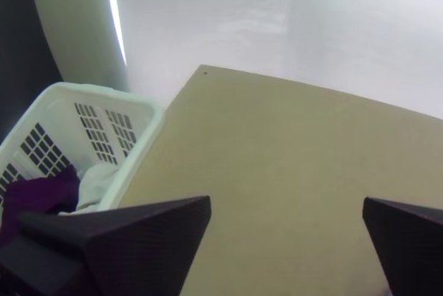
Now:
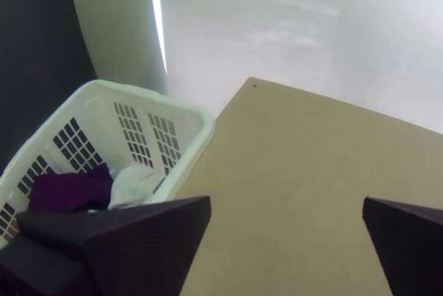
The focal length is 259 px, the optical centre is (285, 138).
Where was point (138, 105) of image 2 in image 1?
[96, 103]
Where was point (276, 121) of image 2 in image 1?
[226, 107]
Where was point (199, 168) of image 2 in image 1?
[151, 160]
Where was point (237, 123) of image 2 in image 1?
[188, 111]
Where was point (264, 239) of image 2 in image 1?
[215, 227]
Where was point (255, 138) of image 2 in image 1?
[205, 125]
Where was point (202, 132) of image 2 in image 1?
[152, 122]
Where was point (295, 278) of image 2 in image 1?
[249, 265]
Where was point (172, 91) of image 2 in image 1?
[132, 84]
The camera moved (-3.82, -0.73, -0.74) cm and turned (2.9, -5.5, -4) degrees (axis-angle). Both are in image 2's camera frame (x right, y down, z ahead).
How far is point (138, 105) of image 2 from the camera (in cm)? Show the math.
Match in image 1: (96, 103)
Lens distortion: too large to triangulate
Depth by eye ≈ 47.4 cm
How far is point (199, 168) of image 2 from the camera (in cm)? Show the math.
Match in image 1: (151, 160)
Lens distortion: too large to triangulate
Depth by eye ≈ 35.9 cm
